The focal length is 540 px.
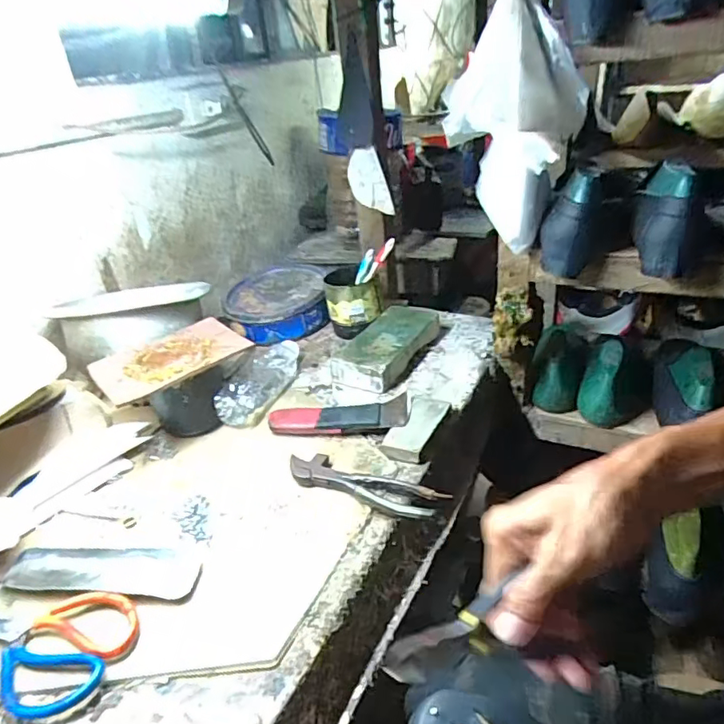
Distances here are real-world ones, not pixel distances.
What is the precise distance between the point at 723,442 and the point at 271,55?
1.373m

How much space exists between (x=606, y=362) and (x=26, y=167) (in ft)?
3.018

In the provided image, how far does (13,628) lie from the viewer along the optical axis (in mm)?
483

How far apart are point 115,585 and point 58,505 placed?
0.557ft

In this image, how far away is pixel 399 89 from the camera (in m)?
1.434

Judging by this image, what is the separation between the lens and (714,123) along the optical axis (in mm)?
849

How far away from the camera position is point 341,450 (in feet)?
2.122

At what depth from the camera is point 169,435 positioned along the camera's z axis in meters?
0.717

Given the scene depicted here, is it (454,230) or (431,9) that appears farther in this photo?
(431,9)

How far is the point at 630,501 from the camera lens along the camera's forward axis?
13.42 inches

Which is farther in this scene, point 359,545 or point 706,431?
point 359,545

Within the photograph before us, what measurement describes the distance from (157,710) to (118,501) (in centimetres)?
25.9

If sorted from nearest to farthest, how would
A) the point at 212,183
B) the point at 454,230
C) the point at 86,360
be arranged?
the point at 86,360 < the point at 212,183 < the point at 454,230

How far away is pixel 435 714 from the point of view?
35.9 centimetres

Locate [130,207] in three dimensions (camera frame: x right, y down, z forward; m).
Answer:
(-0.406, -0.271, 0.954)

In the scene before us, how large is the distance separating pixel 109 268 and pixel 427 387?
59.4 centimetres

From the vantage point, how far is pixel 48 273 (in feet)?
2.929

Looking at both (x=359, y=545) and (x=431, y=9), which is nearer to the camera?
(x=359, y=545)

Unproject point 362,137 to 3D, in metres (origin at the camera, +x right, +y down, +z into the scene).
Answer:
(0.001, -0.366, 0.888)

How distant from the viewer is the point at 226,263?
3.841 ft

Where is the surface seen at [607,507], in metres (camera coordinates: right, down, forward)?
(0.152, 0.090, 0.337)

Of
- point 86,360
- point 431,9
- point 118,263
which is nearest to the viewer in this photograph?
point 86,360

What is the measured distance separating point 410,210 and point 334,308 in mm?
504
